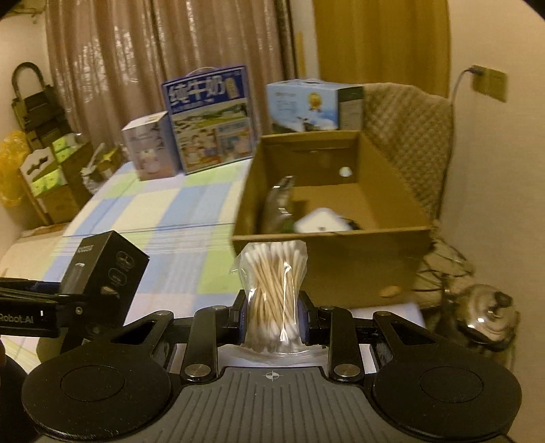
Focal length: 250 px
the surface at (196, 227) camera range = 50.3 cm.
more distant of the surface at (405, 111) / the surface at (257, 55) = The surface at (257, 55).
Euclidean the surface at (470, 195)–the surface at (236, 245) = 85.4 cm.
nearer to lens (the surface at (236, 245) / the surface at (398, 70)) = The surface at (236, 245).
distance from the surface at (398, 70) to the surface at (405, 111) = 15.3 cm.
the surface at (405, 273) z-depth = 26.6 cm.
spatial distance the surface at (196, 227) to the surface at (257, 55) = 134.9 cm.
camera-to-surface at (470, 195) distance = 67.8 cm.
